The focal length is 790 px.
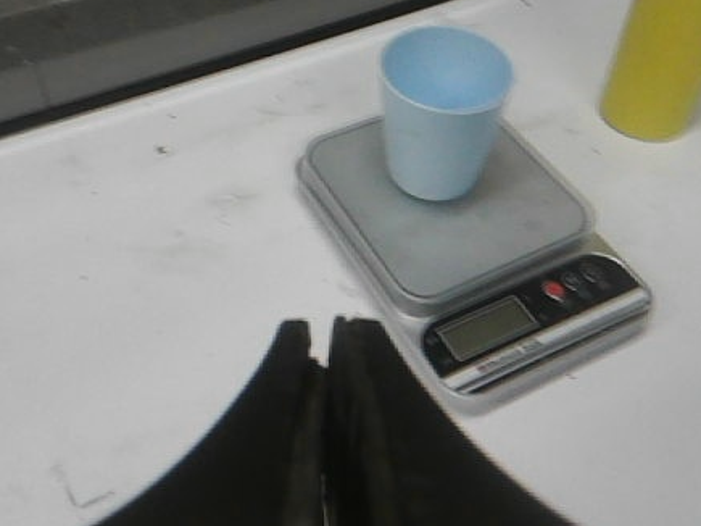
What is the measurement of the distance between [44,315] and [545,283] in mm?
292

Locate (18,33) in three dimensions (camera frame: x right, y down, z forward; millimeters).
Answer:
(-215, -148, 500)

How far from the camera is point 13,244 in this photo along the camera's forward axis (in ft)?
1.622

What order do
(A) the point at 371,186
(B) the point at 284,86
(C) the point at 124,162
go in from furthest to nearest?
1. (B) the point at 284,86
2. (C) the point at 124,162
3. (A) the point at 371,186

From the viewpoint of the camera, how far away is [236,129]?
0.568 m

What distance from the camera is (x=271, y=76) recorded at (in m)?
0.607

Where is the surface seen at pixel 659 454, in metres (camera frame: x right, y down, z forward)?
(0.161, 0.098, 0.427)

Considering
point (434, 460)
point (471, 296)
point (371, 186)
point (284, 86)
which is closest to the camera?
point (434, 460)

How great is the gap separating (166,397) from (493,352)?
0.587ft

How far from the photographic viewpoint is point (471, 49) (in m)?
0.454

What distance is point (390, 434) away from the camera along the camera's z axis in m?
0.087

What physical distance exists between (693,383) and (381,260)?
186 millimetres

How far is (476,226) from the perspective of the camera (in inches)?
18.55

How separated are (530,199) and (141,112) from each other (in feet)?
0.950

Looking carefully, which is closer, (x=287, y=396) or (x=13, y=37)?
(x=287, y=396)

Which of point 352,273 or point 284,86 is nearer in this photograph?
point 352,273

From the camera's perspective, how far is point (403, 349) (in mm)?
457

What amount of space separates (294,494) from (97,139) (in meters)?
0.524

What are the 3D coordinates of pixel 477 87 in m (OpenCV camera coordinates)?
(0.075, -0.102, 0.458)

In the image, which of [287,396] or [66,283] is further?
[66,283]

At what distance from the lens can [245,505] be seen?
0.233ft

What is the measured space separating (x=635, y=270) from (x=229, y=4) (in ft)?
1.105

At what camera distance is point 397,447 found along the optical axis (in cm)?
8.4
